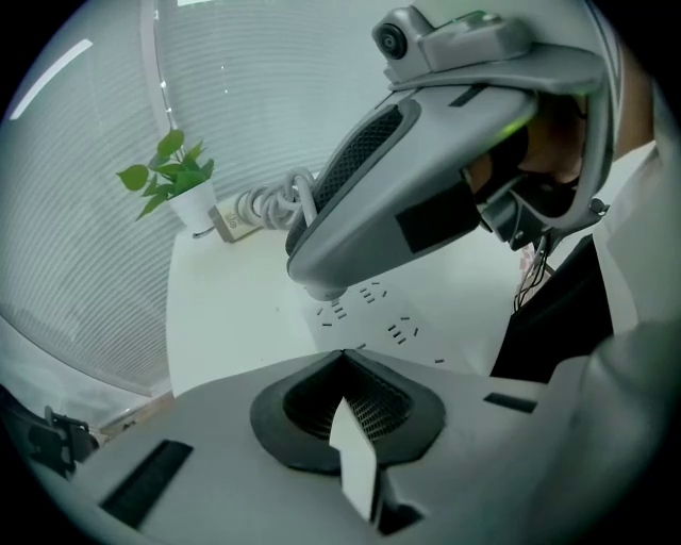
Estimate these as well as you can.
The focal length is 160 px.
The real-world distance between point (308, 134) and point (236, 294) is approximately 54 centimeters.
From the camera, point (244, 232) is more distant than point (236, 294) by 7 centimeters.
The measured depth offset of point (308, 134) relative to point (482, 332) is 29 centimeters.
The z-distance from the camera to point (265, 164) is 42 centimeters.
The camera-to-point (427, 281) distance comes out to 19 centimeters.
